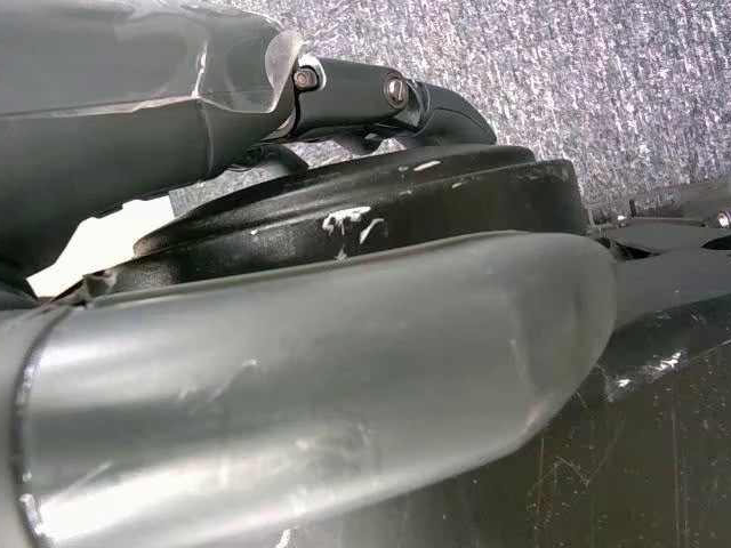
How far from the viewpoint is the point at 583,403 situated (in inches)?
3.48

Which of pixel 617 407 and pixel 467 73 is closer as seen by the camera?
pixel 617 407

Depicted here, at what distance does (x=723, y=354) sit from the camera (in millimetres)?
106

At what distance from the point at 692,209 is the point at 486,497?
641 millimetres

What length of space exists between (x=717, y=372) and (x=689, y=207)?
0.590 m

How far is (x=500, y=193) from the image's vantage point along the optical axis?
88 mm

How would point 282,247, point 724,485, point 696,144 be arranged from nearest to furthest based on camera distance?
point 282,247 → point 724,485 → point 696,144

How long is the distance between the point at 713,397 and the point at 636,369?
0.083 feet

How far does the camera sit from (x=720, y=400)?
0.105 metres

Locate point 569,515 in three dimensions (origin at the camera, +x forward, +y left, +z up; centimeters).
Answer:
(8.7, -3.7, -4.3)

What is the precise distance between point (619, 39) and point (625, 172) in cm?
17.0

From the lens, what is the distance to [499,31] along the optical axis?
0.728 m

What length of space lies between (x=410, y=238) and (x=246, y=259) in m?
0.028

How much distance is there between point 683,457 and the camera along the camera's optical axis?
0.100 metres

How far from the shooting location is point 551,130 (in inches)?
27.60

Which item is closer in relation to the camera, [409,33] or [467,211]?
[467,211]

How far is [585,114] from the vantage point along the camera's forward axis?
669mm

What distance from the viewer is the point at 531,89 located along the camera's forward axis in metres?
0.709

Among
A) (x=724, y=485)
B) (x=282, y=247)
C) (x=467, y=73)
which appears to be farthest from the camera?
(x=467, y=73)

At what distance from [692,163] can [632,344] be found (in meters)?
0.627

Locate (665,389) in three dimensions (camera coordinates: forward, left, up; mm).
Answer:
(97, -60, -23)

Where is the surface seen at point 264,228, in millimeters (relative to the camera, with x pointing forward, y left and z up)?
(82, 17, 8)

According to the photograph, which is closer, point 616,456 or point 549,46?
point 616,456
